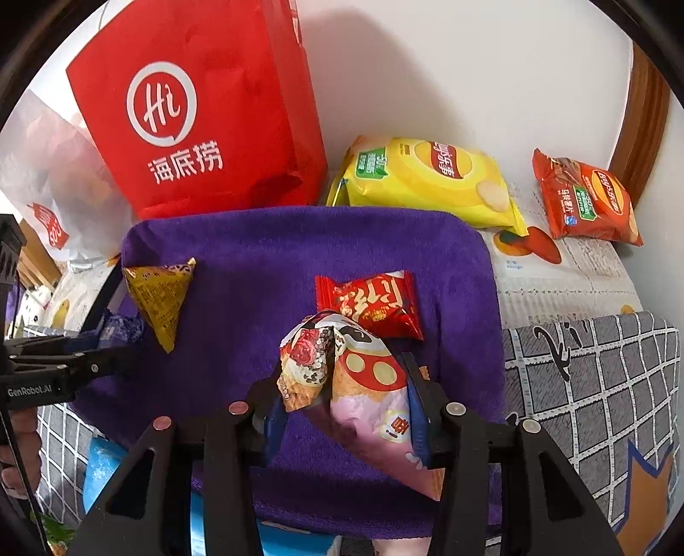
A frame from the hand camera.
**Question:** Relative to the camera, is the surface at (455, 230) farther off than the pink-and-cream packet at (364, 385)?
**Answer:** yep

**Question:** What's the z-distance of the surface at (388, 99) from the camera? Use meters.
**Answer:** 0.241 meters

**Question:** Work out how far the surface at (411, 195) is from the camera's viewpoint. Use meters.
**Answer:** 0.206 meters

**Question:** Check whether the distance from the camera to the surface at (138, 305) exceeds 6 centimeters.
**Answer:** yep

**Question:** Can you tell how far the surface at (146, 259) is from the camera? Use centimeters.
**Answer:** 22.2 centimeters

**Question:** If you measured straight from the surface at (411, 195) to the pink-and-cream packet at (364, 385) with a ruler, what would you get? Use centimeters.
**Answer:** 17.1 centimeters

